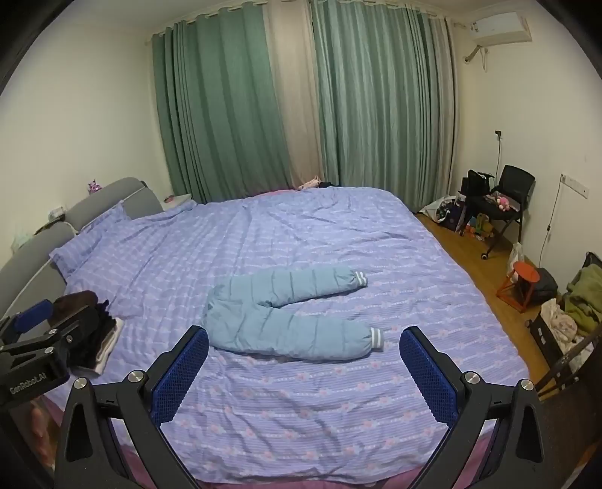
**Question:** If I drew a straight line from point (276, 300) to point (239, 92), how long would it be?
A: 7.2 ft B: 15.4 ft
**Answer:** A

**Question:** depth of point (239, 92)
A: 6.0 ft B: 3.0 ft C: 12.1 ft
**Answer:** A

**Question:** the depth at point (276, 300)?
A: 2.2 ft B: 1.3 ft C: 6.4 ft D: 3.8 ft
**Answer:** A

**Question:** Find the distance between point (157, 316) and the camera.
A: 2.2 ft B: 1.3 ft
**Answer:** A

